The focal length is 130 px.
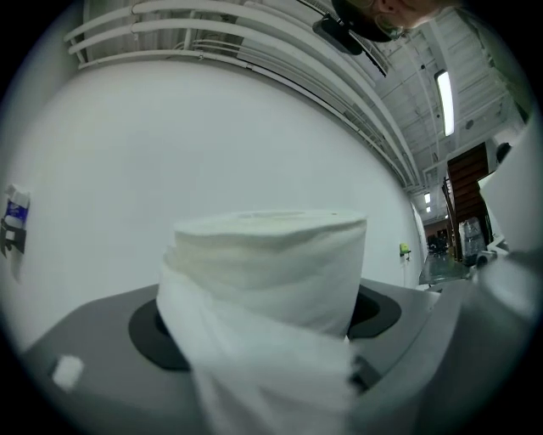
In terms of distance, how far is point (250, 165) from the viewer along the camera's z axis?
482 millimetres

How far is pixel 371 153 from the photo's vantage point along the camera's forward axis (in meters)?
1.364

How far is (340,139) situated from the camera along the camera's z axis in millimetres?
954

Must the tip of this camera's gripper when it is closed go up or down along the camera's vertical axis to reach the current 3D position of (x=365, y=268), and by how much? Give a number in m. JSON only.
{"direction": "down", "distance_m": 0.257}

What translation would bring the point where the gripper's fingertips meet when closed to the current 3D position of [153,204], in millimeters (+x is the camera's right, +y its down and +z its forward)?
(-366, -89, 194)

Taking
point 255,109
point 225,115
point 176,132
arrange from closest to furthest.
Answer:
point 176,132 < point 225,115 < point 255,109

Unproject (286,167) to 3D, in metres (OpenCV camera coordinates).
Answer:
(0.065, -0.219, 0.556)

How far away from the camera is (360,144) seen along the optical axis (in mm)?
1229

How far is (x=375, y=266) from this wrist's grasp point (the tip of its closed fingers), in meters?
0.932

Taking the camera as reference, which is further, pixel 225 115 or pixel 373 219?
pixel 373 219

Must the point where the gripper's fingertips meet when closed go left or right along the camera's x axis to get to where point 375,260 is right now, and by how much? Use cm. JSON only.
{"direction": "right", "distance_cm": 68.7}

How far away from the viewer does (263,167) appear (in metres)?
0.502

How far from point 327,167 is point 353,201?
0.888 ft

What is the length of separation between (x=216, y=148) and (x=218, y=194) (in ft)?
0.668

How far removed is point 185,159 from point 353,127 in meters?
1.746

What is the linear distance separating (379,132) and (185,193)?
7.422 ft

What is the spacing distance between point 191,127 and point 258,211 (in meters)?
0.462

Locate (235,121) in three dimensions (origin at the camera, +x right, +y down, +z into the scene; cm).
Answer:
(-17.5, -45.1, 51.9)

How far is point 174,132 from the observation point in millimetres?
385

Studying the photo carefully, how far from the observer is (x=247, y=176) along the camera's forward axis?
46.1 centimetres

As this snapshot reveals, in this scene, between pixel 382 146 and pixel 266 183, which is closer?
pixel 266 183

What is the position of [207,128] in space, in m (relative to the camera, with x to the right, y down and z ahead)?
(-0.274, -0.372, 0.449)

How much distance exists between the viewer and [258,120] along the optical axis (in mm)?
584

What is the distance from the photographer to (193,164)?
1.274ft

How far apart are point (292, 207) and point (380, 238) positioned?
2.775 ft

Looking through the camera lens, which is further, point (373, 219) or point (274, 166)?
point (373, 219)

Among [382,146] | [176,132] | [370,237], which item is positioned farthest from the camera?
[382,146]
